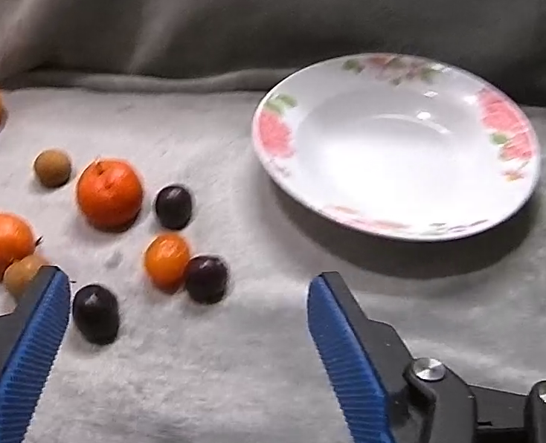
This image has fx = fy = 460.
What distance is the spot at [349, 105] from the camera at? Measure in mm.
314 mm

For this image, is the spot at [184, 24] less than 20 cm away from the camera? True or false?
false

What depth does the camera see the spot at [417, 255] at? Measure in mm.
236 mm

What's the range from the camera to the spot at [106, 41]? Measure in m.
0.357 m

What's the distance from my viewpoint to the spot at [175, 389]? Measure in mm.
188 mm

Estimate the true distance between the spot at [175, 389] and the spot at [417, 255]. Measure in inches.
5.4 in

